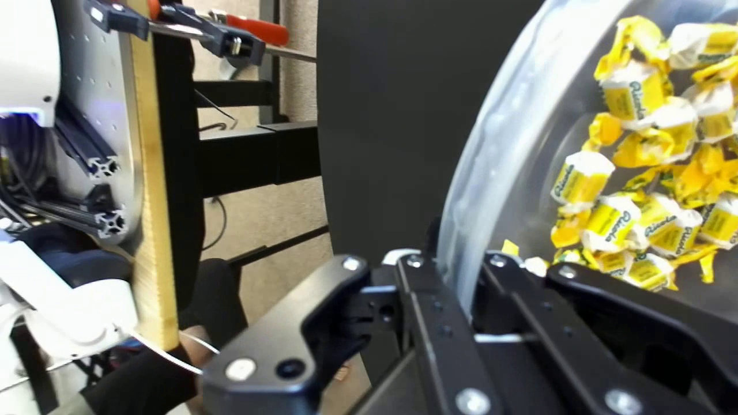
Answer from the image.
Need the closer of pixel (275, 393) and pixel (527, 131) to the camera.

pixel (275, 393)

How much farther away does pixel (153, 334) sit than pixel (55, 109)? Measure in centimeters. No need to be exact.

7

which one is more distant pixel (106, 244) or pixel (575, 190)

pixel (106, 244)

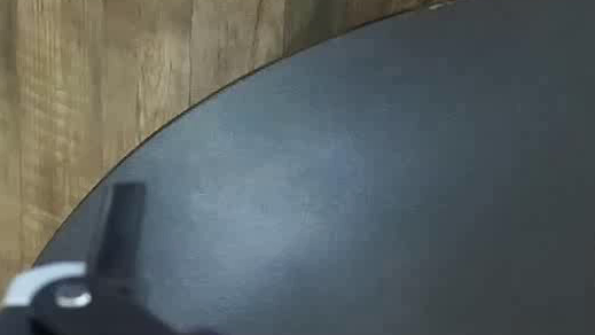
Need the closer of pixel (216, 41) and the table located at (459, 95) to the camera.

table located at (459, 95)

which one is more distant pixel (460, 131) or pixel (12, 94)

pixel (12, 94)

